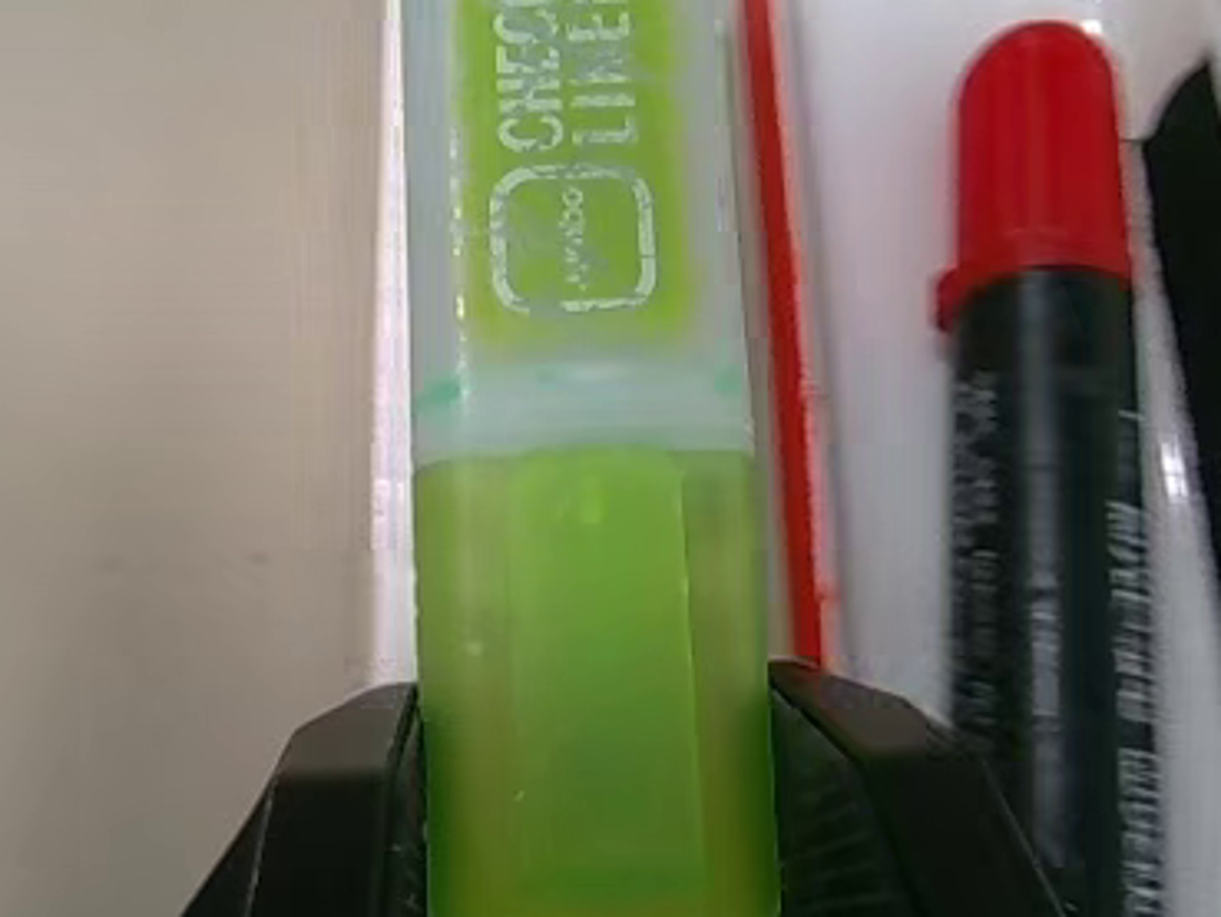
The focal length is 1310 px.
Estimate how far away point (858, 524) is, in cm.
14.2
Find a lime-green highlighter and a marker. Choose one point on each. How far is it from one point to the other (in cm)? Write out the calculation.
Lime-green highlighter: pixel (587, 518), depth ≈ 9.0 cm
Marker: pixel (1037, 302), depth ≈ 13.8 cm
Gap across the image ≈ 5.8 cm
Depth gap = 13.8 - 9.0 = 4.8 cm
Distance = √(gap across the image² + depth gap²) = √(5.8² + 4.8²) = 7.5 cm
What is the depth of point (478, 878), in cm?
8.9
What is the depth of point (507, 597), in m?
0.09
